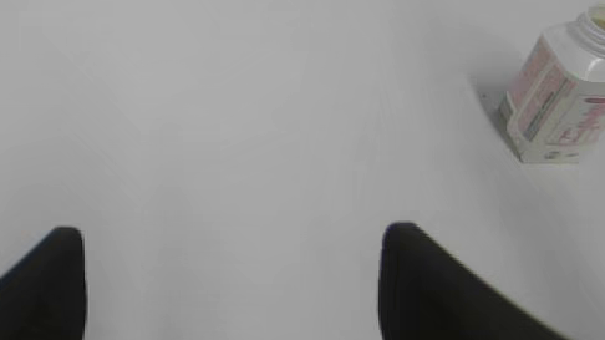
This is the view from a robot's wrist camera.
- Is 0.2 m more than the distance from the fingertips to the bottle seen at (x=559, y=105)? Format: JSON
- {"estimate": false}
